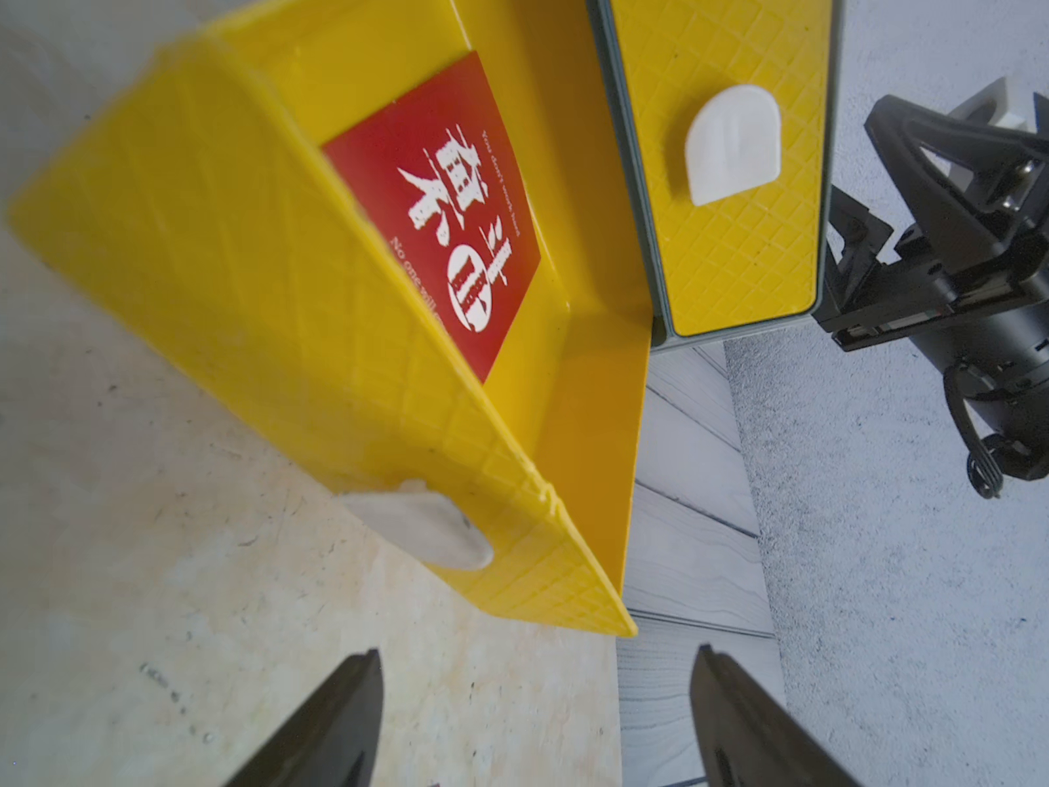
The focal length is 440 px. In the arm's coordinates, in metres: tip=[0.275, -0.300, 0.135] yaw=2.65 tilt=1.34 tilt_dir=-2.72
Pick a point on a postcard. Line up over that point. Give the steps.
Postcard: pixel (459, 224)
Spot straight below the gripper: (160, 654)
Gap right in the image: about 0.020 m
Gap up in the image: about 0.151 m
Image right, in the arm's axes = (cos(yaw), sin(yaw)) = (cos(2.65), sin(2.65)) = (-0.882, 0.472)
Image up, in the arm's axes = (-sin(yaw), cos(yaw)) = (-0.472, -0.882)
Move = gap right * image right + gap up * image up = 0.020 * (-0.882, 0.472) + 0.151 * (-0.472, -0.882) = (-0.089, -0.124) m
Goal = tip + move = (0.275, -0.300) + (-0.089, -0.124) = (0.186, -0.424) m
Length of the move = sqrt((-0.089)^2 + (-0.124)^2) = 0.153 m
Lined up already (within 0.02 m)? 0.153 >= 0.02, so no
